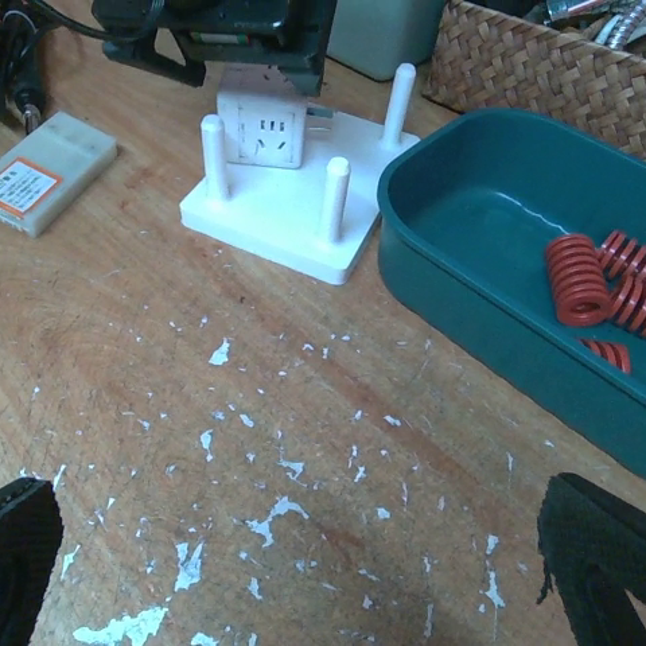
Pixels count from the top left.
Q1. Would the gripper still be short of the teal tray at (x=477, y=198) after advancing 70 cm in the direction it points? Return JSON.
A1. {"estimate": false}

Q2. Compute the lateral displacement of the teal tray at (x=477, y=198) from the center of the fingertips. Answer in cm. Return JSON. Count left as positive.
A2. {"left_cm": -12.6}

